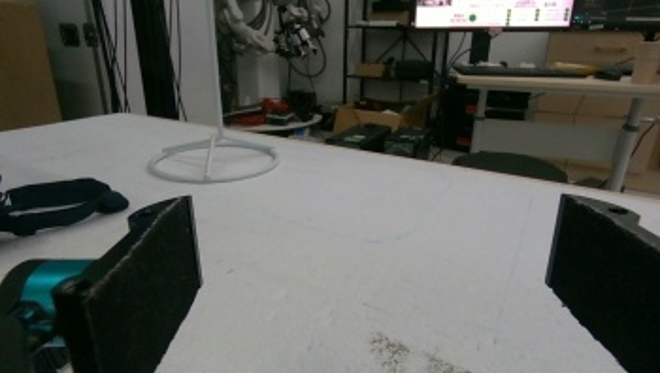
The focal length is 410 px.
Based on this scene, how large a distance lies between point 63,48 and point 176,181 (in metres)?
2.284

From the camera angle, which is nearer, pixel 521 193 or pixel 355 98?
pixel 521 193

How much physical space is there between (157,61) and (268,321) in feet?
4.534

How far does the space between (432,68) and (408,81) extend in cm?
28.2

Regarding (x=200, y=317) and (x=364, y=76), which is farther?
(x=364, y=76)

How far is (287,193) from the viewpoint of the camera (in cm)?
36.9

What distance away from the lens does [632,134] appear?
161.6 centimetres

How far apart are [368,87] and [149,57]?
7.733 feet

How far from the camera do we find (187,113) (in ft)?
6.612

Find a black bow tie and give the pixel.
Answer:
[16, 210]

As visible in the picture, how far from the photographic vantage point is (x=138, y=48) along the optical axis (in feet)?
4.481

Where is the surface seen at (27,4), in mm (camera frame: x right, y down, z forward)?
(-1278, -768, 1741)

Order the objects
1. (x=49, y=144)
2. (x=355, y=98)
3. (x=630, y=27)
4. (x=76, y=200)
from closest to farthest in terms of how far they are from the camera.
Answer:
(x=76, y=200) < (x=49, y=144) < (x=630, y=27) < (x=355, y=98)

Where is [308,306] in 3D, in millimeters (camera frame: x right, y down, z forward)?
(-12, 64, 217)

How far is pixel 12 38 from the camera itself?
1.715 meters

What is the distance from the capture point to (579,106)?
7.562 feet

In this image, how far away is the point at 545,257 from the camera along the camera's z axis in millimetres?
268

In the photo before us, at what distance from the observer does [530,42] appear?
2767 millimetres
